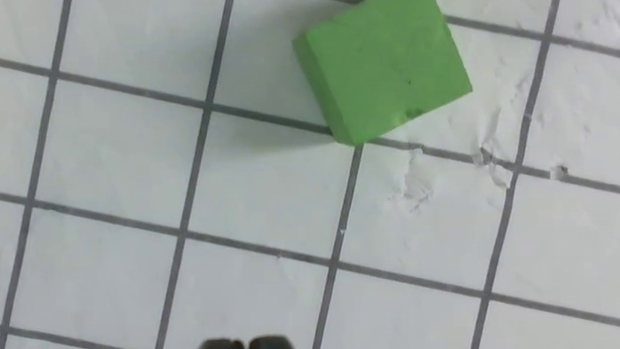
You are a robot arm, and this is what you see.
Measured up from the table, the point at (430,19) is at 0.036 m.
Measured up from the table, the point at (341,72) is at 0.036 m.
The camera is 0.249 m above the table.
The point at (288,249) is 0.000 m above the table.
